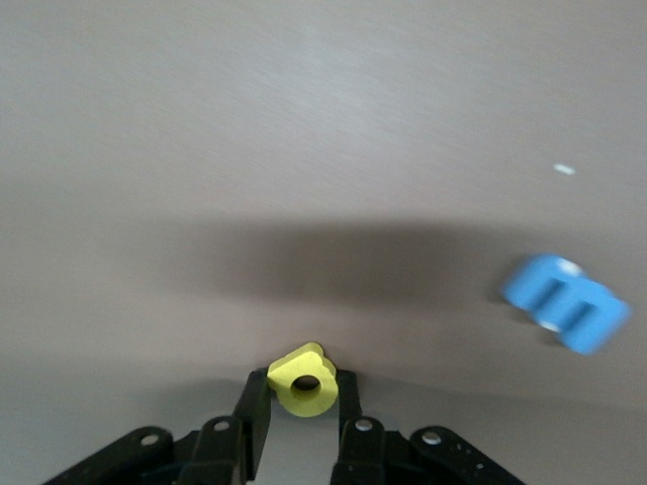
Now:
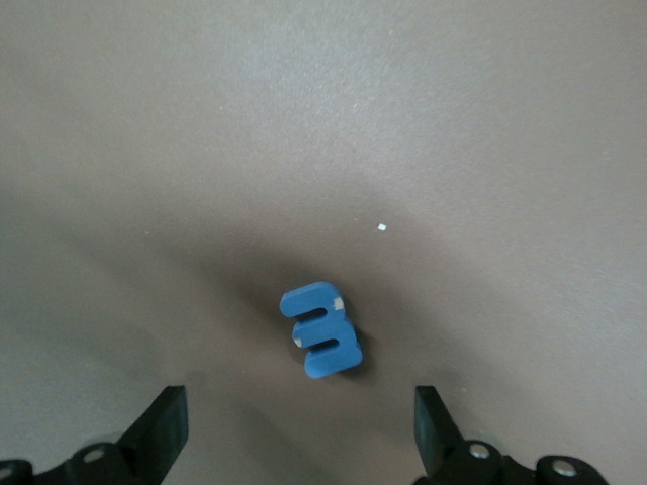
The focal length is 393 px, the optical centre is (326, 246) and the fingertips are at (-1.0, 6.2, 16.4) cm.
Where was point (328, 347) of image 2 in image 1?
[587, 315]
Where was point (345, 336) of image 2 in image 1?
[603, 298]
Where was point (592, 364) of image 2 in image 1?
out of view
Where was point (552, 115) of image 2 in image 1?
out of view
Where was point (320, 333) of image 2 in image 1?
[574, 307]
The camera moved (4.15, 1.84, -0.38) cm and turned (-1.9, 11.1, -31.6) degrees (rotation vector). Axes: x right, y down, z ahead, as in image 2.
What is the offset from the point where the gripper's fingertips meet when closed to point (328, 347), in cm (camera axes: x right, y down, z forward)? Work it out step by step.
Same point in image 1: (587, 315)
Lens distortion: small
Without the rotation = (587, 315) rotated by (1.9, -11.1, 31.6) degrees = (428, 392)
Disparity in x = 428 - 328 = 100 px
Pixels from centre = 428 - 326 = 102 px
Depth = (focal length × move right - pixels from centre × move ahead) / disparity = (393 × 4.15 - 102 × (-0.38)) / 100 = (1630.95 - (-38.76)) / 100 = 1669.71 / 100 = 16.7 cm
Right of the camera = (x - centre x) × depth / focal length = (328 - 326) × 16.7 / 393 = 0.1 cm
Down from the camera = (y - centre y) × depth / focal length = (347 - 246) × 16.7 / 393 = 4.3 cm
From the fingertips = (right, down, depth) - fingertips = (0.1, 4.3, 16.7) - (-1.0, 6.2, 16.4) = (1.1, -1.9, 0.3) cm
Between the fingers? no
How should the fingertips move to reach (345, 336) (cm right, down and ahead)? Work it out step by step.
Same point in image 1: (603, 298)
Lens distortion: small
Without the rotation = (603, 298) rotated by (1.9, -11.1, 31.6) degrees = (448, 385)
Disparity in x = 448 - 345 = 103 px
Pixels from centre = 448 - 326 = 122 px
Depth = (focal length × move right - pixels from centre × move ahead) / disparity = (393 × 4.15 - 122 × (-0.38)) / 103 = (1630.95 - (-46.36)) / 103 = 1677.31 / 103 = 16.3 cm
Right of the camera = (x - centre x) × depth / focal length = (345 - 326) × 16.3 / 393 = 0.8 cm
Down from the camera = (y - centre y) × depth / focal length = (336 - 246) × 16.3 / 393 = 3.7 cm
From the fingertips = (right, down, depth) - fingertips = (0.8, 3.7, 16.3) - (-1.0, 6.2, 16.4) = (1.8, -2.5, -0.1) cm
Between the fingers? no
